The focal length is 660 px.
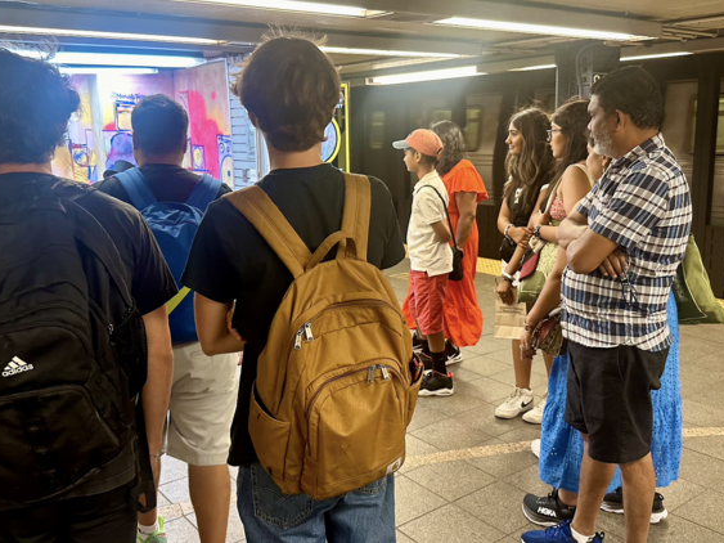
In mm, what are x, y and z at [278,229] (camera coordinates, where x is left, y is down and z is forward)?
(177, -88, 1376)

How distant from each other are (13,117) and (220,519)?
162cm

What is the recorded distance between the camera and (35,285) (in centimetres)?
125

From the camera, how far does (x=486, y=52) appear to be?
6514mm

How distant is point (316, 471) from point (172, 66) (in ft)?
19.5

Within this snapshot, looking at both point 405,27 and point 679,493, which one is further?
point 405,27

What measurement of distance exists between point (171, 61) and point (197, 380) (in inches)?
189

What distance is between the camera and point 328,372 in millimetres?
1310

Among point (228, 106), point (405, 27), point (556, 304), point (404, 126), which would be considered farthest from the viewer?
point (404, 126)

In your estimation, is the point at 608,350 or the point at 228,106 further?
the point at 228,106

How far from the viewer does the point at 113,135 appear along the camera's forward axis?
686 centimetres

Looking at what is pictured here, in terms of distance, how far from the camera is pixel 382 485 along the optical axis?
1507mm

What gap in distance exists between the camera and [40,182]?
138 cm

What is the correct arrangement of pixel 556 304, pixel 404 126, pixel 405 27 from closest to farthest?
1. pixel 556 304
2. pixel 405 27
3. pixel 404 126

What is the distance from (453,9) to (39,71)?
9.19 feet

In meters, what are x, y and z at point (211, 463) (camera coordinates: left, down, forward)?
(0.54, 0.69, 2.33)

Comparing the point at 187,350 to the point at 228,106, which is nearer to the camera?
the point at 187,350

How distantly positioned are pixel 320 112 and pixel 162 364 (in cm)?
73

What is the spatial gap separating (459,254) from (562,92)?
7.26ft

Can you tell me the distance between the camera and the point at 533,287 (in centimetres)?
312

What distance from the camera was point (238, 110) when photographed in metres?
6.08

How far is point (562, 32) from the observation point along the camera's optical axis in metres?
4.81

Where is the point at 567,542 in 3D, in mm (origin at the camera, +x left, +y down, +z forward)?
(-762, 1006, 2483)
